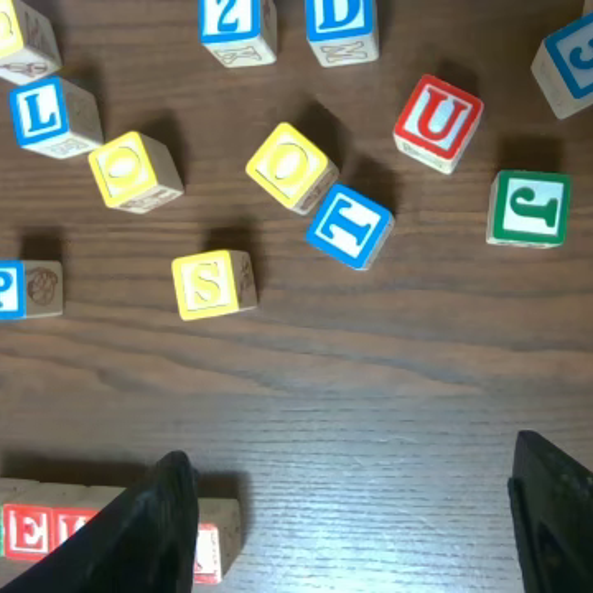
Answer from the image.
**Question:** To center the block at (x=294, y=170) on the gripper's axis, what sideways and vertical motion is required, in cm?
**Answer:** Left 2.1 centimetres, up 2.1 centimetres.

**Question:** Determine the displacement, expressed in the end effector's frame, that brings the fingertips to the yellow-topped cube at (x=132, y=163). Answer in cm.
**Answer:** Left 10.1 centimetres, up 2.1 centimetres, forward 19.0 centimetres.

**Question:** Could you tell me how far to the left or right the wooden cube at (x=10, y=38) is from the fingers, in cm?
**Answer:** Left 16.8 centimetres.

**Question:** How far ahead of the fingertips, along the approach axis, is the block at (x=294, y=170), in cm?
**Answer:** Approximately 17.4 centimetres.

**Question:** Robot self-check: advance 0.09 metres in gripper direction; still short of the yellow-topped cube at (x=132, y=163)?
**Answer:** Yes.

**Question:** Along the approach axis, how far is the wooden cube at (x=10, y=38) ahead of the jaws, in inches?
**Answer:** Approximately 8.9 inches.

